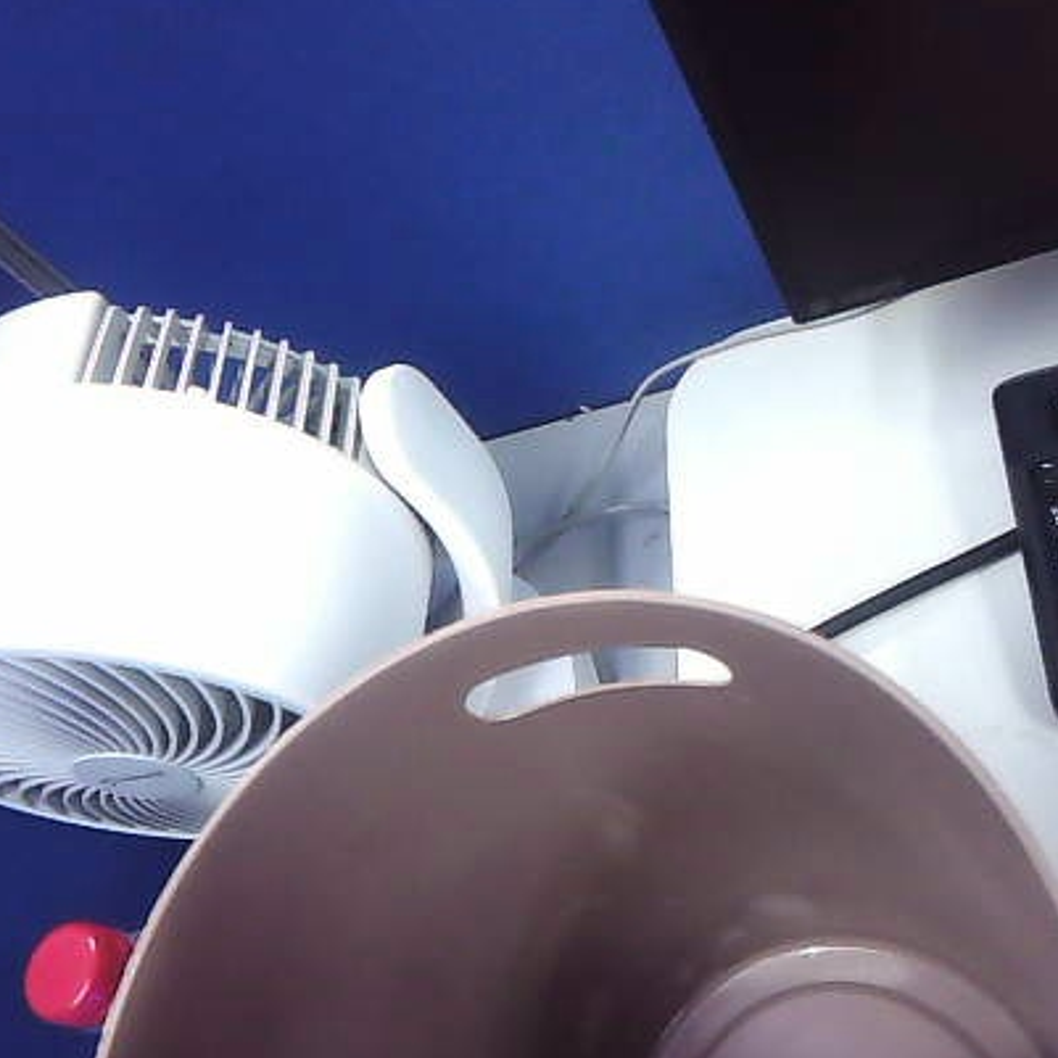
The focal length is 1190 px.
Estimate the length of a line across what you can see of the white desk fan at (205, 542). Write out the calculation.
Actual size ~ 21.3 cm
Endpoints: (129, 832), (261, 335)
Size in pixels = sqrt((261 - 129)**2 + (832 - 335)**2) = 514 px
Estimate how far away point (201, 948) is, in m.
0.280
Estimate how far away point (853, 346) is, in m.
0.568
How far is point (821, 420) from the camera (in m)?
0.558
